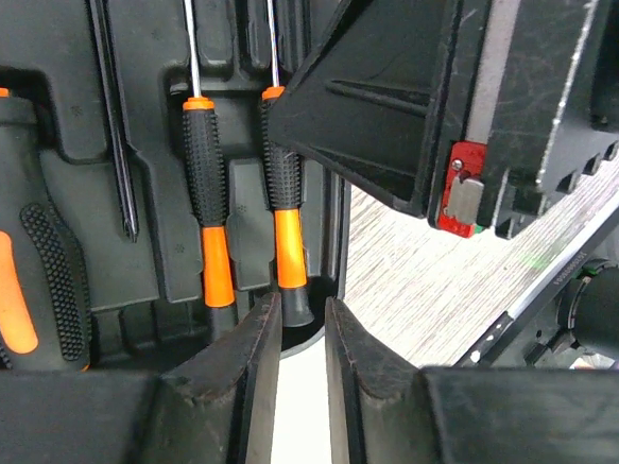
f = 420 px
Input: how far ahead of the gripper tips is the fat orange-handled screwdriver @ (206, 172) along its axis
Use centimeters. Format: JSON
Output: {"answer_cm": 3.6}
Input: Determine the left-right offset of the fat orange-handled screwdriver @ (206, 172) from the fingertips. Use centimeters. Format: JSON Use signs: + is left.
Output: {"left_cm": 3.4}
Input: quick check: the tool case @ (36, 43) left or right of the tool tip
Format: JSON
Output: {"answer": "left"}
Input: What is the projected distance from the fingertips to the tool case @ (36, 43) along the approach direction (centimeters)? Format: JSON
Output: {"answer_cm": 4.4}
